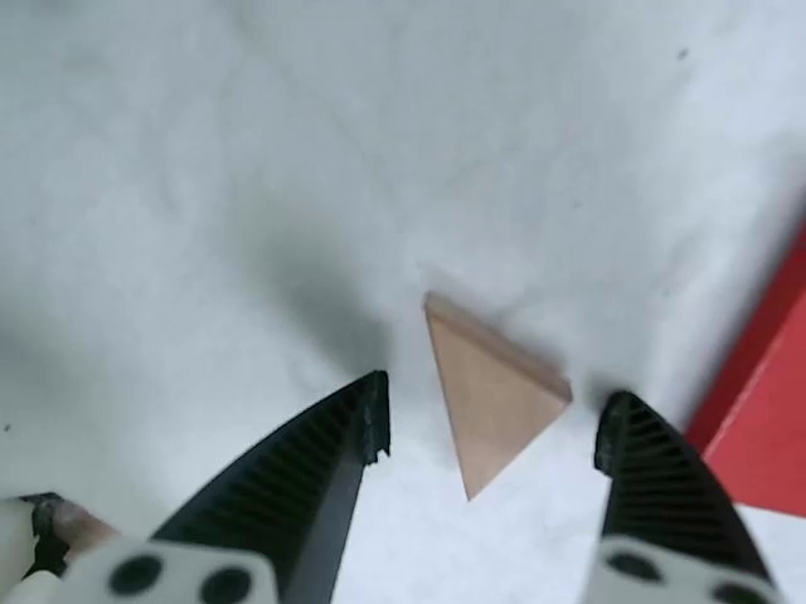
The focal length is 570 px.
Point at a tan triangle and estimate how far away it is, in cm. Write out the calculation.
Location: (486, 379)
Edge pixels: (444, 397), (561, 371)
Size in the image = √((561 − 444)² + (397 − 371)²) = 120 px
Physical size ≈ 2.6 cm
Distance = focal length × physical size / size in the image = 570 × 2.6 / 120 = 12.3 cm
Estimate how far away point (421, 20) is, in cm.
9.3
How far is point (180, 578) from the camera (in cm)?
7.2
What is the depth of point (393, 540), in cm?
15.4
